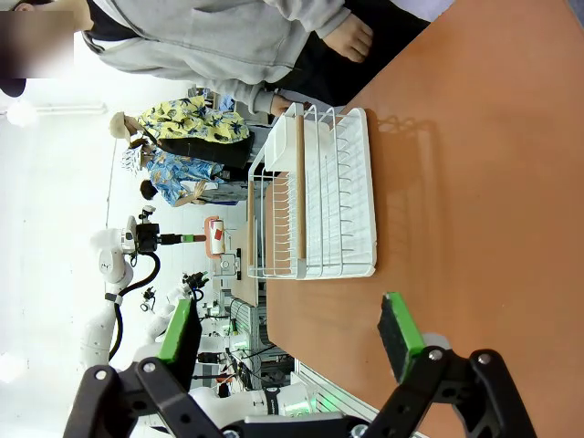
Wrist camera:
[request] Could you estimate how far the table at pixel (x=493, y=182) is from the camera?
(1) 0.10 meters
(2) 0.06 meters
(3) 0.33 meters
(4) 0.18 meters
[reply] 3
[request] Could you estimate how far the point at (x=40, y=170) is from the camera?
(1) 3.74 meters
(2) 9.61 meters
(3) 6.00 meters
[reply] 1
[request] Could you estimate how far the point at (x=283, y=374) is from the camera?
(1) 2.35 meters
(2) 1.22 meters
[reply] 1
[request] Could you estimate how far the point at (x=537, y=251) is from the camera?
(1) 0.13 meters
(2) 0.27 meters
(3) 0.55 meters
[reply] 2
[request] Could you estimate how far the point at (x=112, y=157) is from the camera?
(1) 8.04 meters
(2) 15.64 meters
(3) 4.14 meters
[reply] 3
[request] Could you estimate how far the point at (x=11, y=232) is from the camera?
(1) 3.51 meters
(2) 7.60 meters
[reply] 1
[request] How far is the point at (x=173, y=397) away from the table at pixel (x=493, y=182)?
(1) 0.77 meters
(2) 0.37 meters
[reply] 2
